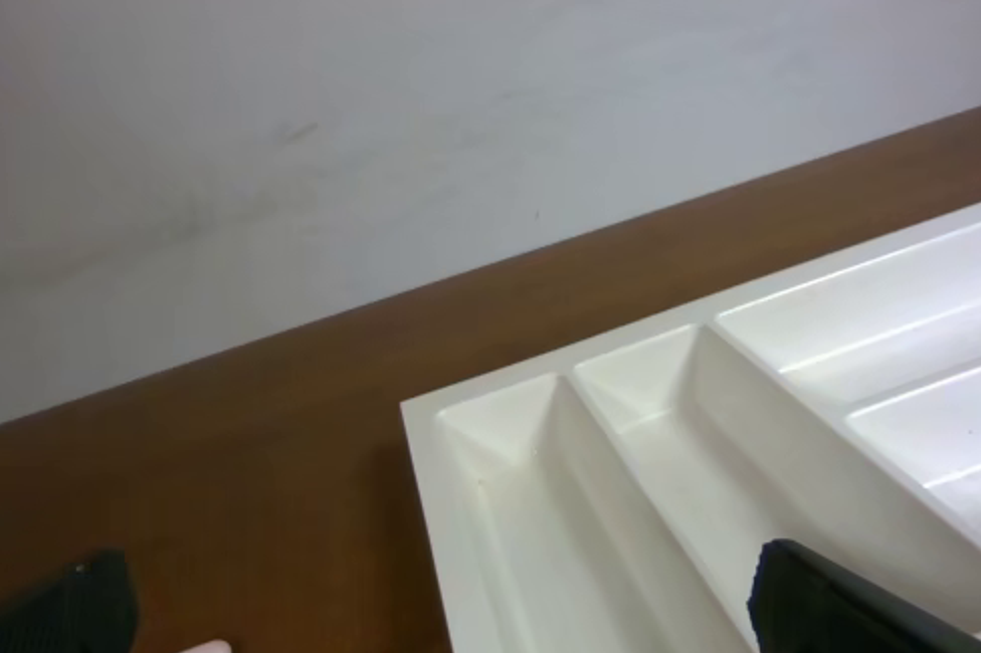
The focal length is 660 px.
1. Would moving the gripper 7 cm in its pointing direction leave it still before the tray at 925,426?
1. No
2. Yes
2.
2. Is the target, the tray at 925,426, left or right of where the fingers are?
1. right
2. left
1.
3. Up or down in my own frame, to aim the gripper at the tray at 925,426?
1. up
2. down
2.
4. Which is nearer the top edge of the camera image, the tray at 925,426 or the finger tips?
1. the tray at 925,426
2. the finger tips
1.
